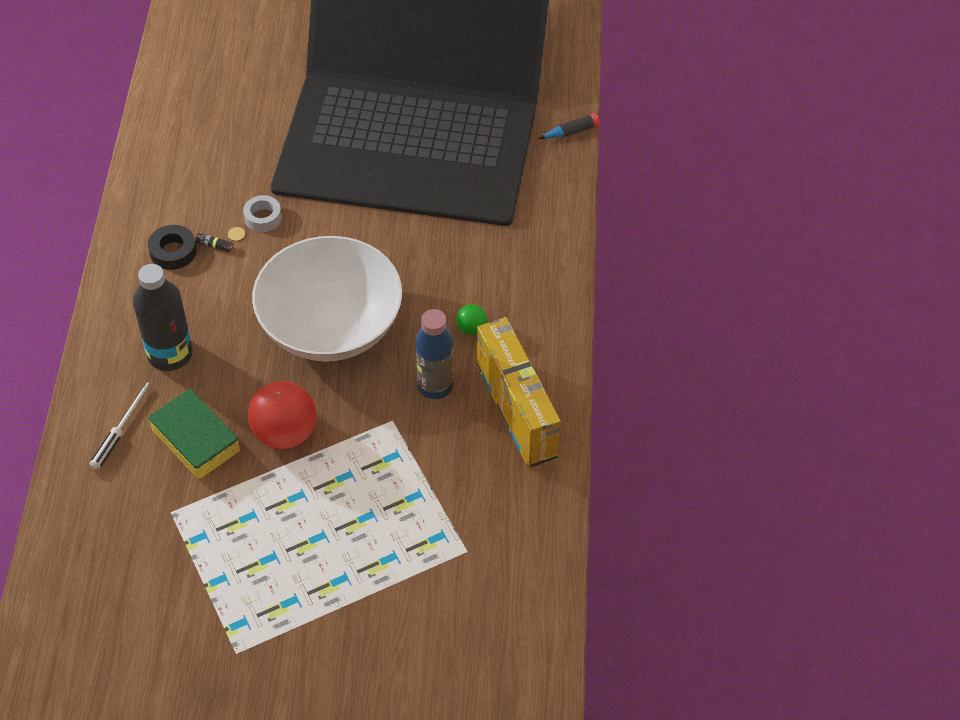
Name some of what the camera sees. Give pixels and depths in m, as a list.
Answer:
- sponge [194,433]: 2.078 m

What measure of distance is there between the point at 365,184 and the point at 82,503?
23.67 inches

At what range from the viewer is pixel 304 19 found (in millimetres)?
2549

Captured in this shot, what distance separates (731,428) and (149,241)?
1.181m

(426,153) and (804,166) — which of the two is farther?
(804,166)

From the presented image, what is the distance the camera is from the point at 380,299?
221.1 centimetres

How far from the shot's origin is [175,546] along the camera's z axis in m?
2.021

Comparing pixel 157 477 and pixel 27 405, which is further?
pixel 27 405

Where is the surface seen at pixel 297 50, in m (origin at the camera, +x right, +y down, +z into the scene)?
(-0.271, -0.459, 2.510)

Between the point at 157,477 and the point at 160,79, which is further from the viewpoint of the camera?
the point at 160,79

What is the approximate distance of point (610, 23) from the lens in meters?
3.593

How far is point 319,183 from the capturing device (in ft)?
7.683

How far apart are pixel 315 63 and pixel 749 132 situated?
1235 mm

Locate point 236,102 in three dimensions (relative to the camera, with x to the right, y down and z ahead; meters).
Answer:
(-0.352, -0.373, 2.447)

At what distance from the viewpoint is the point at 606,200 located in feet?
10.839

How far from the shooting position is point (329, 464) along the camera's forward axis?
6.855 ft

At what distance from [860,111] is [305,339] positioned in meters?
1.675

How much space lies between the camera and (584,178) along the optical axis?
93.18 inches
